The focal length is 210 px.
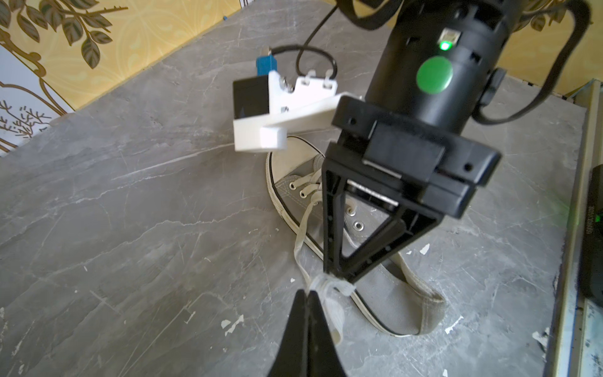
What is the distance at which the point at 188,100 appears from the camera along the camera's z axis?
14.83 inches

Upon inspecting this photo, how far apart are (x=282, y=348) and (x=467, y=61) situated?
12.7 cm

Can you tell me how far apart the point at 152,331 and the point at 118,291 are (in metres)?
0.06

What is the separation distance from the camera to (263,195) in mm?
294

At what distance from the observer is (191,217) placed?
279 mm

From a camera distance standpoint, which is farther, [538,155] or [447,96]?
[538,155]

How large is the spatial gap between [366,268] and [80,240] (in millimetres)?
349

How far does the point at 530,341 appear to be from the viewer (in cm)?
22.1

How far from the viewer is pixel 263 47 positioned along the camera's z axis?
44.6cm

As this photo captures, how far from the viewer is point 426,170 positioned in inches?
3.43

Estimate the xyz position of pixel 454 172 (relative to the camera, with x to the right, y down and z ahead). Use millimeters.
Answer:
(59, -4, 82)

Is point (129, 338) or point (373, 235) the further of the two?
point (129, 338)

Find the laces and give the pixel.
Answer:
(305, 228)

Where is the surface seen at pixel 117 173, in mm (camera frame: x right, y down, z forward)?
(-273, -12, 309)

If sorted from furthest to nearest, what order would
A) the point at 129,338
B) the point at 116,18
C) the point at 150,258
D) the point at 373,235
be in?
the point at 116,18 > the point at 150,258 > the point at 129,338 > the point at 373,235

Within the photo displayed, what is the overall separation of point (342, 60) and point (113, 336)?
0.52 meters

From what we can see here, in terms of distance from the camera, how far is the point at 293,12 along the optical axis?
509 millimetres

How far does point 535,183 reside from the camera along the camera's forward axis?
305 millimetres
